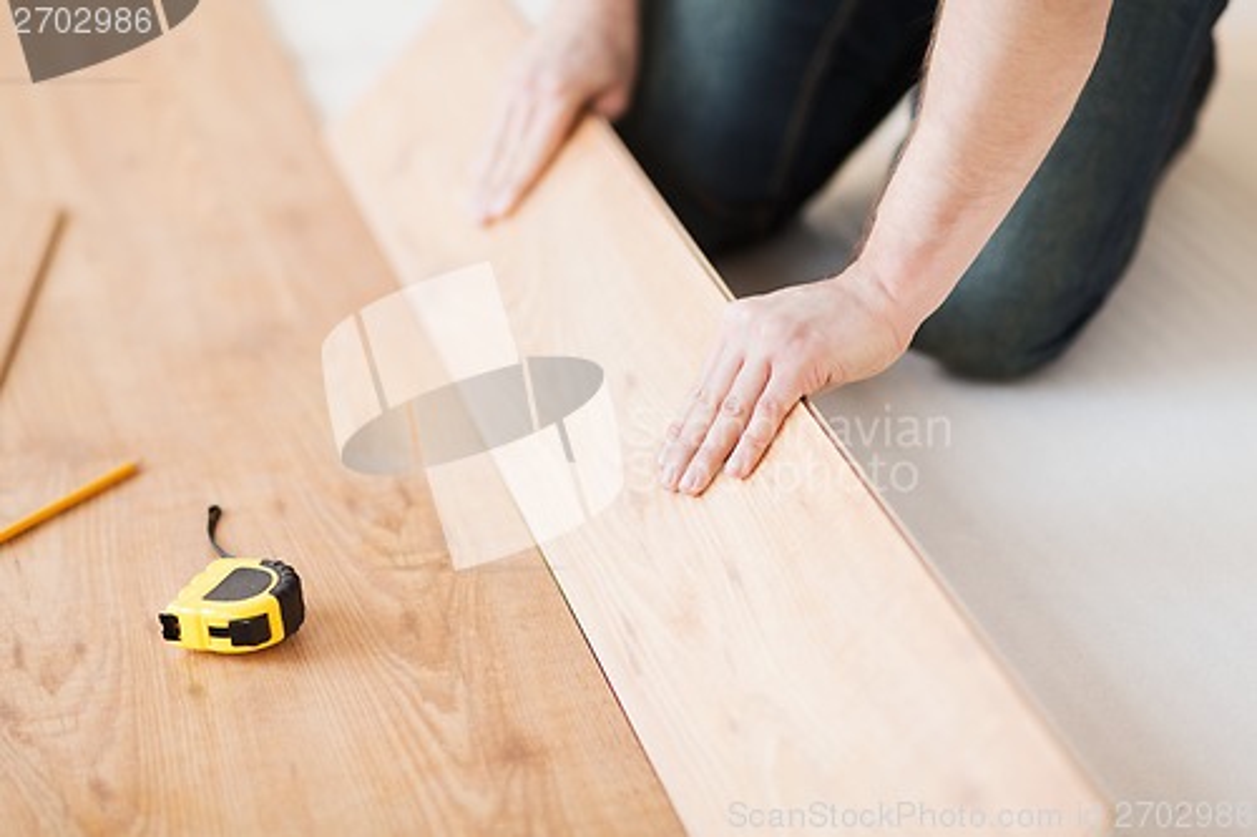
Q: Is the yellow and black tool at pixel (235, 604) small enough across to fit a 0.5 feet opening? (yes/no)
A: yes
